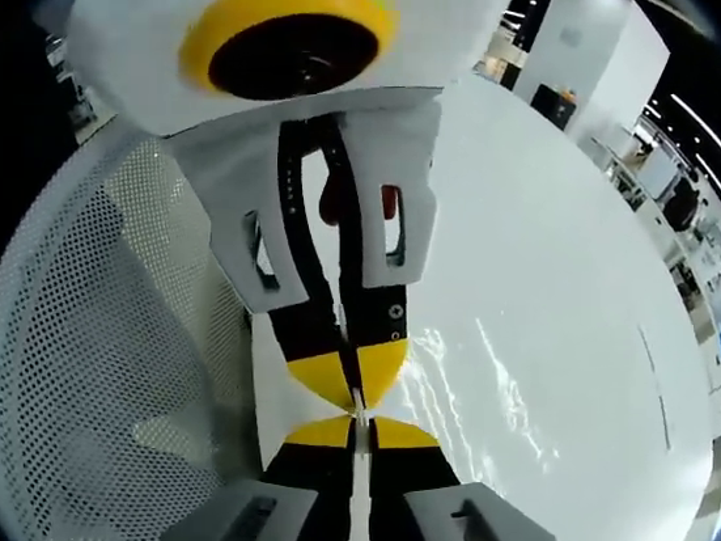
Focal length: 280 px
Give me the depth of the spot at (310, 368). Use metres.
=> 0.109 metres
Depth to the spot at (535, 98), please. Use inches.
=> 68.4 inches
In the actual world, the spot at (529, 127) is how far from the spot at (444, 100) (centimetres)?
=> 35.9 centimetres
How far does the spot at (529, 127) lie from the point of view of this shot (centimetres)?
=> 72.9 centimetres
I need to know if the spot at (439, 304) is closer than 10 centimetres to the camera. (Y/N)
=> N
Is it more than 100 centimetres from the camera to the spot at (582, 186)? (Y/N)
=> N
